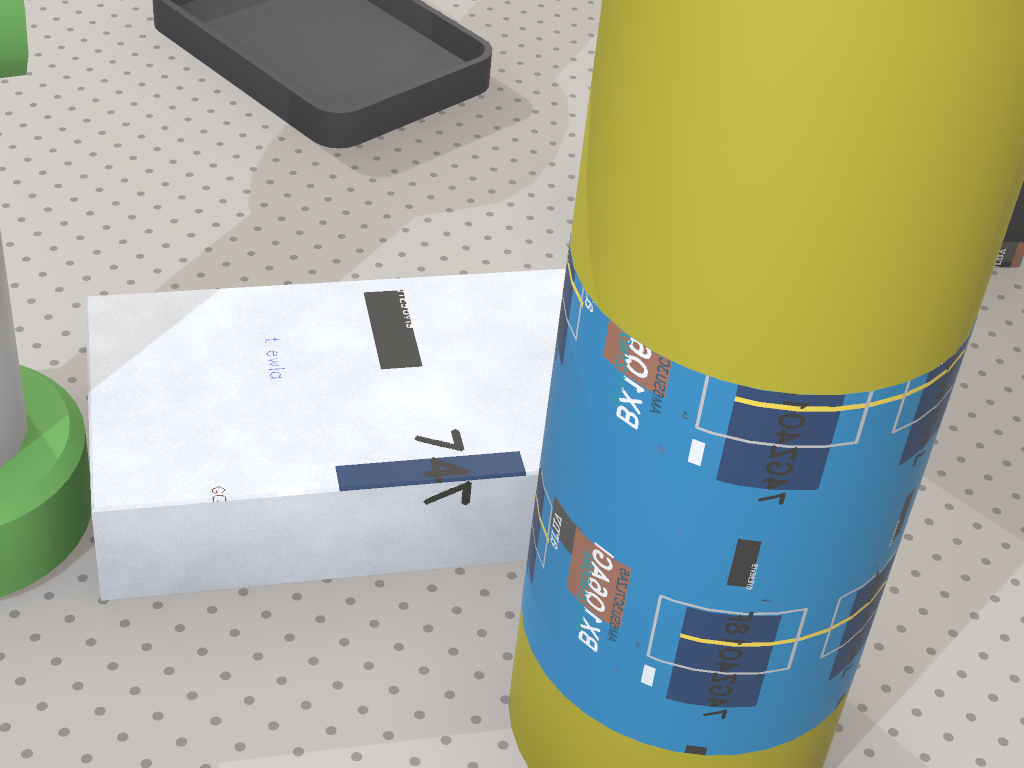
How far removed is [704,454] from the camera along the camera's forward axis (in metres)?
0.338

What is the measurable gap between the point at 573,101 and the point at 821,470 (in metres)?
0.387

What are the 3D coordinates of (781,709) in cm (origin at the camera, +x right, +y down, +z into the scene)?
(6.4, 7.7, 39.2)

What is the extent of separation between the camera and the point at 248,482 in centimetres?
46.0

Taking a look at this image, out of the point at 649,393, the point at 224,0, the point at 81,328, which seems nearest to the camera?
the point at 649,393

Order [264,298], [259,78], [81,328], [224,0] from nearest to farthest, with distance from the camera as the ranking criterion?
[264,298] → [81,328] → [259,78] → [224,0]

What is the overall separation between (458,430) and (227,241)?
16.3cm

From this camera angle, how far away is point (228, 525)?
1.512 ft

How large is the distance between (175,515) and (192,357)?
2.43 inches

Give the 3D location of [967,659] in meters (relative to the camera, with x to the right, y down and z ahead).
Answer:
(0.132, 0.080, 0.482)

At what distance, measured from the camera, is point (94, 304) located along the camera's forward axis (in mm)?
512

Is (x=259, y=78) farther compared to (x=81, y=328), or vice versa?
(x=259, y=78)

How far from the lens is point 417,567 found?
0.488 m

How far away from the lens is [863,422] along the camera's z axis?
332 millimetres

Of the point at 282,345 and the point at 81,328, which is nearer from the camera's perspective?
the point at 282,345

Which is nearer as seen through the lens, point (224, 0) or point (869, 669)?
point (869, 669)

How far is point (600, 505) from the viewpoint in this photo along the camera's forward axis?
0.365 m

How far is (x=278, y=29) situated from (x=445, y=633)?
0.341m

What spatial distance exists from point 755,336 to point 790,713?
4.70 inches

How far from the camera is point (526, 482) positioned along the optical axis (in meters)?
0.474

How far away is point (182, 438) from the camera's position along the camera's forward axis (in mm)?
471

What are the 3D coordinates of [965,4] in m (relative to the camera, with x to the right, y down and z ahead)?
(0.075, -0.063, 0.275)

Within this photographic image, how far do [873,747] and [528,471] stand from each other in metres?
0.121
